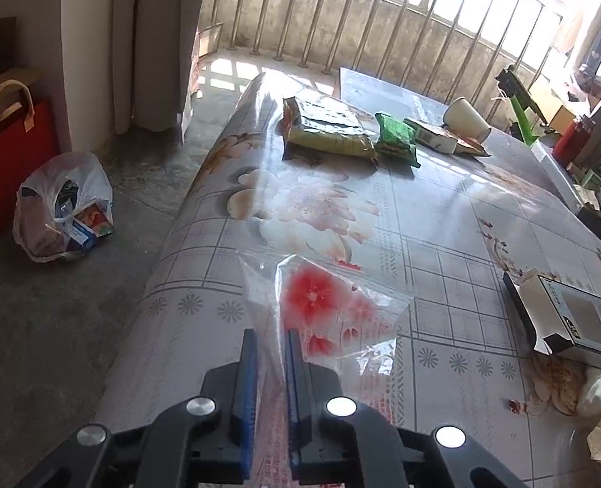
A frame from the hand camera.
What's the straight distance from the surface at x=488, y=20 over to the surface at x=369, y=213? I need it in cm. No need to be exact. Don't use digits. two hundred centimetres
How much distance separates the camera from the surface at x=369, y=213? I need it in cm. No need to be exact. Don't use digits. thirty centimetres
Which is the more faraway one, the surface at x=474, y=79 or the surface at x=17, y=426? the surface at x=474, y=79
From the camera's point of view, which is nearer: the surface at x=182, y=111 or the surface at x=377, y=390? the surface at x=377, y=390
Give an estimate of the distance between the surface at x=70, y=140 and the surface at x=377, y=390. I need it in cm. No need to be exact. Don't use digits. one hundred four centimetres
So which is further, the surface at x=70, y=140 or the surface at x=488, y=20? the surface at x=488, y=20
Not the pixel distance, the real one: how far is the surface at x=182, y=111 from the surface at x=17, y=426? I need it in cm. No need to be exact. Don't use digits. one hundred one centimetres
